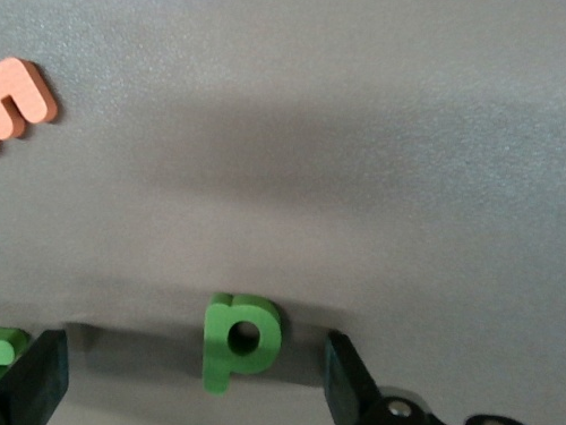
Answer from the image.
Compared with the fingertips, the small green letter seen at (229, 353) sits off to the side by 0.5 inches right.
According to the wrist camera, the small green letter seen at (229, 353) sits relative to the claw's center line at 0.5 inches up.
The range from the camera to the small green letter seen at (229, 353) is 5.5 inches.
